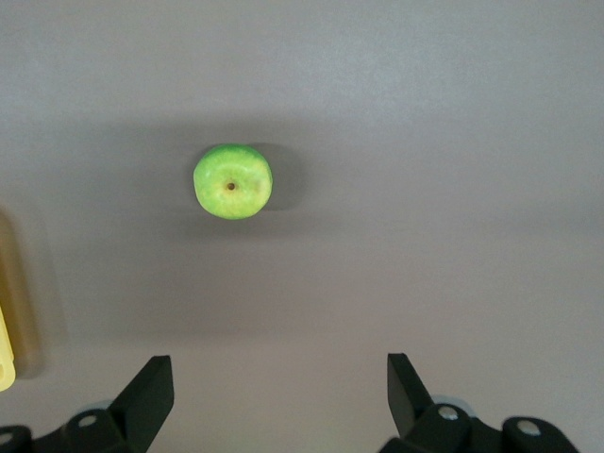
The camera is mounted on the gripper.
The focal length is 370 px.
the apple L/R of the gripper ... left
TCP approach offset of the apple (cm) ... 21
